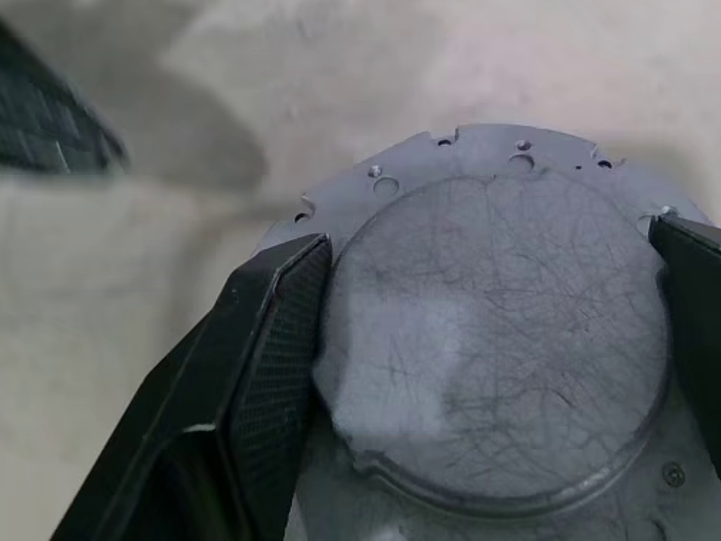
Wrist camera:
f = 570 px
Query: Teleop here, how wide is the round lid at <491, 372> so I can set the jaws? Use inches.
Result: ~2.1 inches.
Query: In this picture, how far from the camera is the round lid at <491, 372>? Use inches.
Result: ~3.3 inches.
